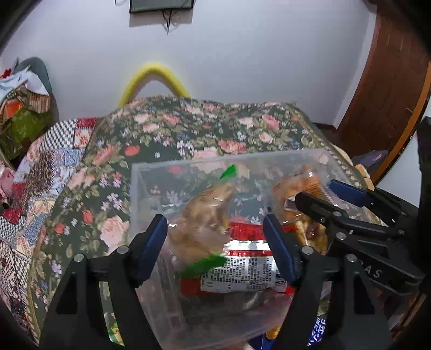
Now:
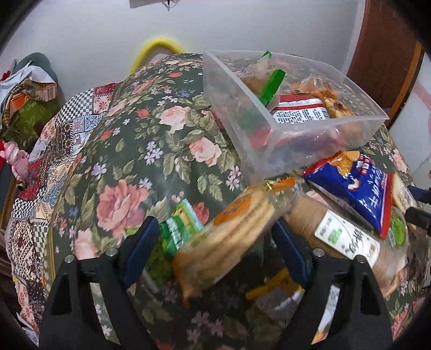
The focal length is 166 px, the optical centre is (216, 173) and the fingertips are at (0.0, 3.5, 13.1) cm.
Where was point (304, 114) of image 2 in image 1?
[250, 265]
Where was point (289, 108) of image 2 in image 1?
[234, 253]
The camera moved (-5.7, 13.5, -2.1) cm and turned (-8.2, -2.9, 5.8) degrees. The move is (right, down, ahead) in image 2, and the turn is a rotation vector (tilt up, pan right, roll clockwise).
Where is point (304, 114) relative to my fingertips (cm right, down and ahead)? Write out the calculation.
Match in image 1: (250, 265)
Lens distortion: too large to triangulate
Depth by eye ≈ 16.6 cm
Right of the camera ≈ 10.4 cm
Down from the camera ≈ -7.0 cm
Offset = (right, down, depth) - fingertips = (10.4, -7.0, 16.6) - (0.0, 3.5, 13.1) = (10.4, -10.5, 3.5) cm
Between the fingers? no
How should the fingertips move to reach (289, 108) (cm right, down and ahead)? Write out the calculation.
Match in image 1: (234, 253)
Lens distortion: too large to triangulate
Depth by eye ≈ 17.4 cm
Right of the camera ≈ 8.8 cm
Down from the camera ≈ -7.8 cm
Offset = (right, down, depth) - fingertips = (8.8, -7.8, 17.4) - (0.0, 3.5, 13.1) = (8.8, -11.3, 4.3) cm
Between the fingers? no
